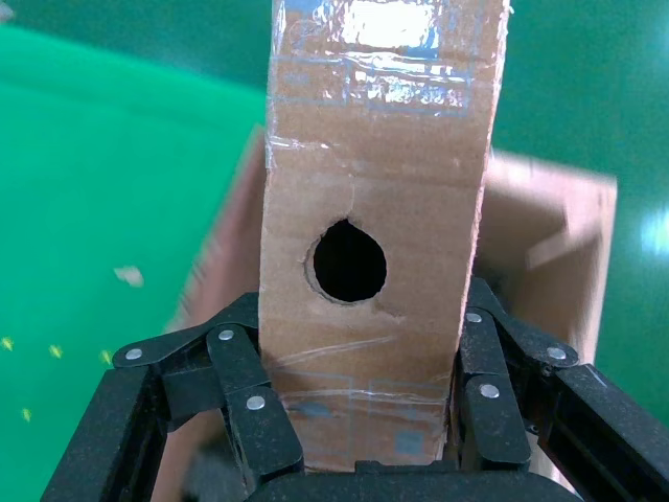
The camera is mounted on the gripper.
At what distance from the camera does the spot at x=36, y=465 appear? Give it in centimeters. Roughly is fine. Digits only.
51
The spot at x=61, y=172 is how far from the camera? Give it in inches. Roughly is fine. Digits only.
22
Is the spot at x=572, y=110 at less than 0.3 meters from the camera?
no
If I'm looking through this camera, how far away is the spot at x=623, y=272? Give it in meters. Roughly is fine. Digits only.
0.50
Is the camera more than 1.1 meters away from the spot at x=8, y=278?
no
